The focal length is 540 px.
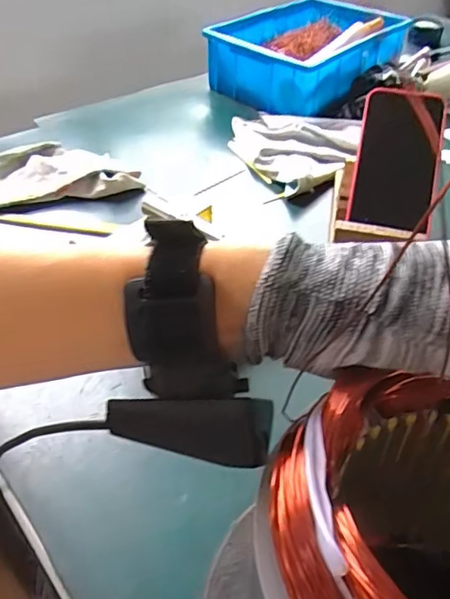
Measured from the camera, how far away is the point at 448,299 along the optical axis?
0.188 meters

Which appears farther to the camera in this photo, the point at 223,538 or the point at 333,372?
the point at 223,538

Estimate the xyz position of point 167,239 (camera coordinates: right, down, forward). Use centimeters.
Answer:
(-2.3, -2.3, 21.4)

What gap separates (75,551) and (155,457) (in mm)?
78

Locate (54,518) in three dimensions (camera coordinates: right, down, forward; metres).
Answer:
(-0.111, 0.144, 0.347)

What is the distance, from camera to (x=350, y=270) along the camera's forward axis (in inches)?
7.69

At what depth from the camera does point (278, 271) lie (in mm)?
195

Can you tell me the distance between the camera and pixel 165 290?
207mm

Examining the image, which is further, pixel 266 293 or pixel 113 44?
pixel 113 44

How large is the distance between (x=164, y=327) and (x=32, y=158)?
501 mm

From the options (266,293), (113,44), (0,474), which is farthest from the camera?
(113,44)

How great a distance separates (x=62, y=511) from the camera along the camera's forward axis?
35.1cm

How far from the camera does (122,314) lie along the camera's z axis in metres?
0.216

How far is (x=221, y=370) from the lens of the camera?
0.743 feet

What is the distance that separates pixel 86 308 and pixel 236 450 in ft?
0.280

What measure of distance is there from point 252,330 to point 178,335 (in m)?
0.029

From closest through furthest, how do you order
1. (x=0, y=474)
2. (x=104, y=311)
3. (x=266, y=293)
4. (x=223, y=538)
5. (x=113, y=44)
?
(x=266, y=293) < (x=104, y=311) < (x=223, y=538) < (x=0, y=474) < (x=113, y=44)

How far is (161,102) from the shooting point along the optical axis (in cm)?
83.8

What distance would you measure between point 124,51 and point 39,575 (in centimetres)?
112.0

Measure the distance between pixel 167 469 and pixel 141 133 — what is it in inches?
21.39

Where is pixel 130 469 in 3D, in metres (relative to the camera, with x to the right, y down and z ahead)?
(-0.066, 0.119, 0.371)

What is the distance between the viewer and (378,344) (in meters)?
0.191

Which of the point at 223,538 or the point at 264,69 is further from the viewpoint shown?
the point at 264,69
